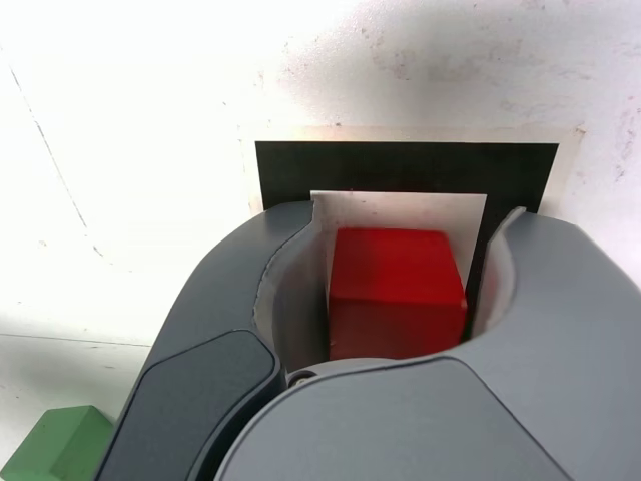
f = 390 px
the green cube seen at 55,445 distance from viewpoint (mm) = 226
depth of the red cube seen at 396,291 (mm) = 116
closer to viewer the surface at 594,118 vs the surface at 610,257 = surface at 594,118
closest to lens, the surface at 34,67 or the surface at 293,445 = surface at 293,445
